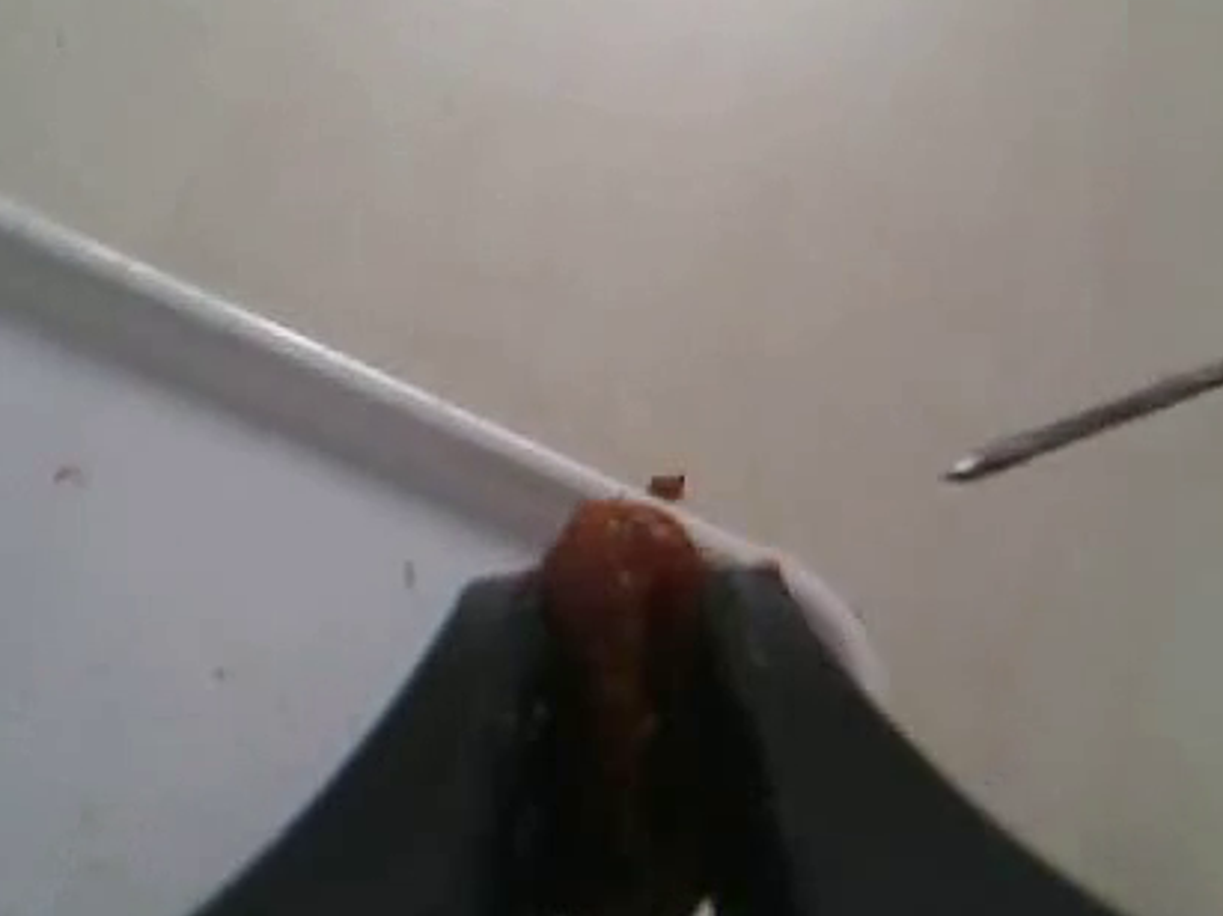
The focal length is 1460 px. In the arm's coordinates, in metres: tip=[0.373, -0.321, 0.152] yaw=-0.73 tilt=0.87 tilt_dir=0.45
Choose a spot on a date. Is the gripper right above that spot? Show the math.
Date: at (626, 685)
Going straight down, the gripper lands at: (619, 680)
Gap right in the picture ≈ -0.004 m
Gap up in the picture ≈ -0.002 m
Picture right, in the arm's axes = (cos(yaw), sin(yaw)) = (cos(-0.73), sin(-0.73)) = (0.745, -0.667)
Picture up, in the arm's axes = (-sin(yaw), cos(yaw)) = (0.667, 0.745)
Move = gap right · picture right + gap up · picture up = -0.004 · (0.745, -0.667) + (-0.002) · (0.667, 0.745) = (-0.004, 0.001) m
Goal = tip + move = (0.373, -0.321) + (-0.004, 0.001) = (0.369, -0.320) m
Length of the move = √((-0.004)² + 0.001²) = 0.004 m
Lined up (within 0.02 m)? 0.004 < 0.02, so yes
